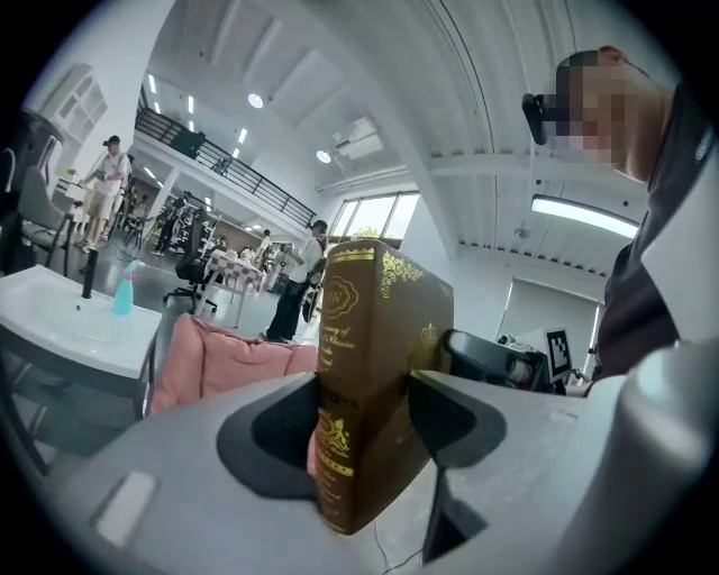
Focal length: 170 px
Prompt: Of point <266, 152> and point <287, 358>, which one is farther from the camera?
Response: point <266, 152>

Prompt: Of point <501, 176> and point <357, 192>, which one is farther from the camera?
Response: point <357, 192>

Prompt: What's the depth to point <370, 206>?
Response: 5.31 metres

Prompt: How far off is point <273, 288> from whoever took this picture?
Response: 5.24 metres

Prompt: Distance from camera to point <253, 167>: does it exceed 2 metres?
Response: yes

